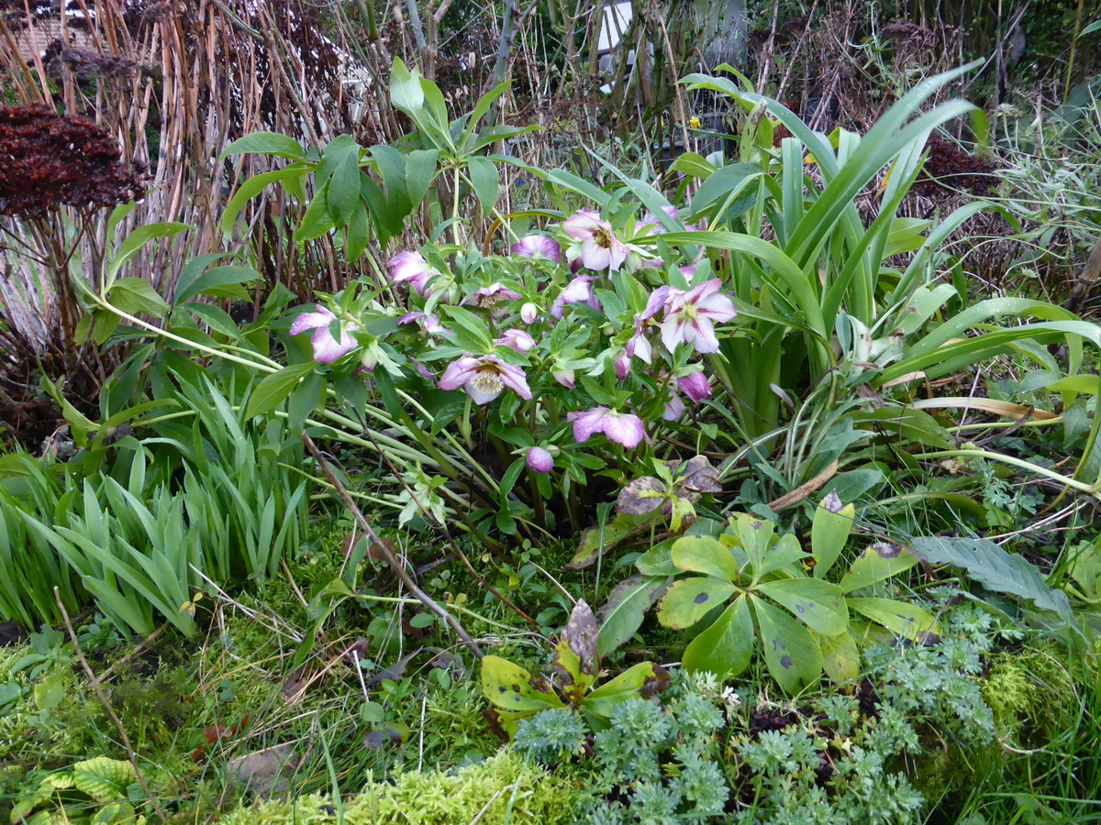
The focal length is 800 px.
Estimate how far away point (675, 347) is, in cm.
68.2
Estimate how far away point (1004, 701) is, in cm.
59.2
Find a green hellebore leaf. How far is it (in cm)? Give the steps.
Pixel: (787, 648)
Edge pixels: (755, 596), (808, 686)
Apparent size = √((808 - 755)² + (686 - 596)²) = 104 px
Physical size ≈ 7.5 cm
Distance = focal length · physical size / apparent size = 800 · 7.5 / 104 = 57.7 cm
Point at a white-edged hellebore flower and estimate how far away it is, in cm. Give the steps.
Pixel: (484, 378)
Edge pixels: (444, 373), (527, 383)
Apparent size = √((527 - 444)² + (383 - 373)²) = 84 px
Physical size ≈ 6.8 cm
Distance = focal length · physical size / apparent size = 800 · 6.8 / 84 = 64.8 cm
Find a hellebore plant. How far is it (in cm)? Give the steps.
Pixel: (532, 362)
Edge pixels: (320, 362), (717, 346)
Apparent size = √((717 - 320)² + (362 - 346)²) = 397 px
Physical size ≈ 36.0 cm
Distance = focal length · physical size / apparent size = 800 · 36.0 / 397 = 72.5 cm
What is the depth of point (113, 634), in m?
0.767
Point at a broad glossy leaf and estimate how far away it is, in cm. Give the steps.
Pixel: (993, 568)
Edge pixels: (914, 539), (1069, 606)
Apparent size = √((1069 - 914)² + (606 - 539)²) = 169 px
Physical size ≈ 14.0 cm
Distance = focal length · physical size / apparent size = 800 · 14.0 / 169 = 66.3 cm
